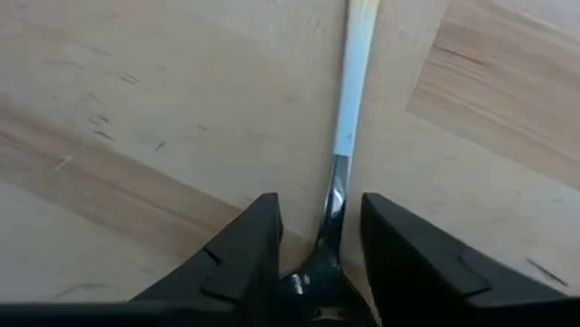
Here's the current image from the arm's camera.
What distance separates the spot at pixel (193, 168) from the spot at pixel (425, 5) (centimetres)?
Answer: 7.9 cm
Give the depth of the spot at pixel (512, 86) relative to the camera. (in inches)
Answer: 4.7 in
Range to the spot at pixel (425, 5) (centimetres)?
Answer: 11.9 cm
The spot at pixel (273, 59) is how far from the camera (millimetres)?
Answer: 112 mm
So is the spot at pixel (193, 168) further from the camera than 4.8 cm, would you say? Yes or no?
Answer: yes
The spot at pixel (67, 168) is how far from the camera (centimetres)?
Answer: 10.4 cm
